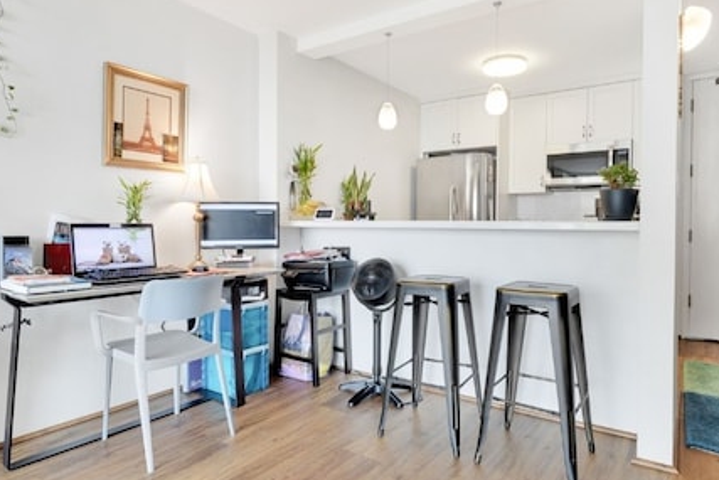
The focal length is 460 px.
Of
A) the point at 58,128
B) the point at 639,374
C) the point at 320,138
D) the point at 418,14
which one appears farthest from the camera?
the point at 320,138

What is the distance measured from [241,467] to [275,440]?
0.26 metres

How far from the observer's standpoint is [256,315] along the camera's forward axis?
3001 mm

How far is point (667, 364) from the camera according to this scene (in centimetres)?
194

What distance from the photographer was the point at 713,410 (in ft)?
8.40

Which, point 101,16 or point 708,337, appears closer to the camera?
point 101,16

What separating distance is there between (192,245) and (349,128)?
182 cm

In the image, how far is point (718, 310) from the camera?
4042 millimetres

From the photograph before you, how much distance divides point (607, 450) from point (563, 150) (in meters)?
3.13

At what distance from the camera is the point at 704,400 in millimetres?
2712

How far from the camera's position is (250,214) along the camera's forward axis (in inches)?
121

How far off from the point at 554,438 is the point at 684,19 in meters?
2.22

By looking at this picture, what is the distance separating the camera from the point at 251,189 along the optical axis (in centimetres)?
353

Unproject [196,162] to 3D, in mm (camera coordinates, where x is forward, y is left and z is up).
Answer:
(3045, 1054, 507)

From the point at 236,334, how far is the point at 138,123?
1.37 metres

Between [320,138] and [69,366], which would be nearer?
[69,366]

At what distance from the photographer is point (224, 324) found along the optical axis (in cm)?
288

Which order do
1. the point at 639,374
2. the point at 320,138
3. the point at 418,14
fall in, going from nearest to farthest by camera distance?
the point at 639,374, the point at 418,14, the point at 320,138

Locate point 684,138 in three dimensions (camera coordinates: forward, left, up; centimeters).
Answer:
(413, -301, 94)

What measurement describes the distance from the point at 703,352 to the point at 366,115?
11.8ft

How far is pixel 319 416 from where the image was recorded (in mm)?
2587

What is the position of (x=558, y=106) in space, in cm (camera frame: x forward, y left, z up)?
(460, -203, 136)

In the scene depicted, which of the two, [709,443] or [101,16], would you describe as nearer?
[709,443]
